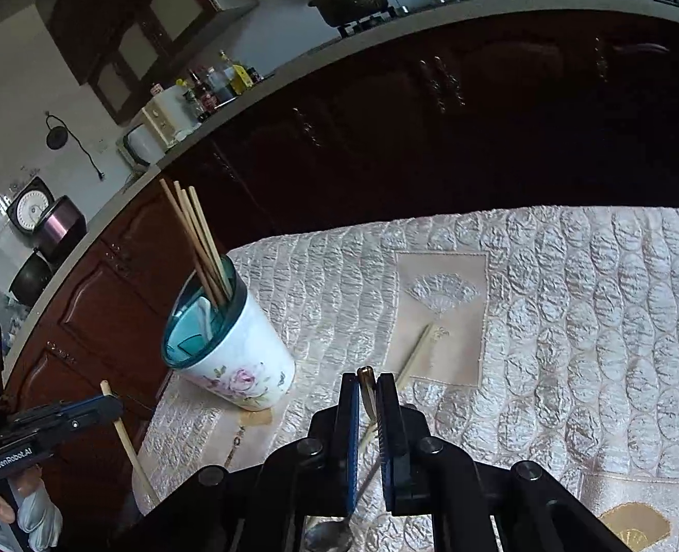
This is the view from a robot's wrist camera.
### Compare the depth of the point at (476, 90) and the point at (368, 334); which is closer to the camera?
point at (368, 334)

### Depth to the point at (369, 267), please. I need it in cm.
36.0

### how far apart the point at (369, 267) and the point at (590, 441)
I need it in cm.
28.4

### Estimate how far from the lens the point at (586, 78) is. I need it in cm.
46.6

### What's the depth of the point at (247, 284) in this frame, in cm?
47.1

### Which one is deeper in the image, the point at (382, 243) or the point at (590, 441)?
point at (382, 243)

### Estimate the distance that separates the point at (368, 334) and the point at (382, 243). I need it in cm.
10.3

